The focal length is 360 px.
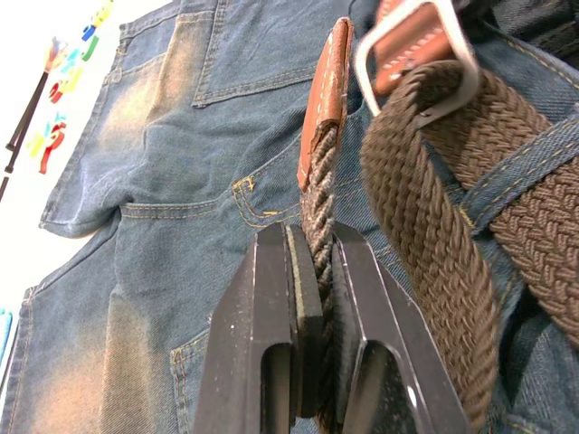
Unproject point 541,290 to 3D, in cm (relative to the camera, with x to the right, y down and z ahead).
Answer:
(7.9, 2.3, 10.7)

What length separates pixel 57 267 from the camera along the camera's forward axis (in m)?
0.370

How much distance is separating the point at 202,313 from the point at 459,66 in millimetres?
193

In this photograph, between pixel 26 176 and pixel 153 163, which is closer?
pixel 153 163

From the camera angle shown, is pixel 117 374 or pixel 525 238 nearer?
pixel 525 238

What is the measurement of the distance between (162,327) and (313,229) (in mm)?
200

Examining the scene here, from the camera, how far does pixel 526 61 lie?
0.465 feet

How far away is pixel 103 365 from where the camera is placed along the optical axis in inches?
10.34

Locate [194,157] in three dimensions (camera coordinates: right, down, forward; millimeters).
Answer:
(-71, -45, 273)

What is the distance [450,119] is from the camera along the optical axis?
0.140 meters

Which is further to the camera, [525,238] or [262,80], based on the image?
[262,80]

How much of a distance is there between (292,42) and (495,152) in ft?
0.594

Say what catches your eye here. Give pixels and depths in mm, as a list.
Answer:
- silver buckle (416, 54): 138 mm

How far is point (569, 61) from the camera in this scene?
13.7 centimetres

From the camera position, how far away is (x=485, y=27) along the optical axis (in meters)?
0.152

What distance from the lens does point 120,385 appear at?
0.242m

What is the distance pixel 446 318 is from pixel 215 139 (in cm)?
21.6

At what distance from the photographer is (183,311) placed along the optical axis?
236 millimetres
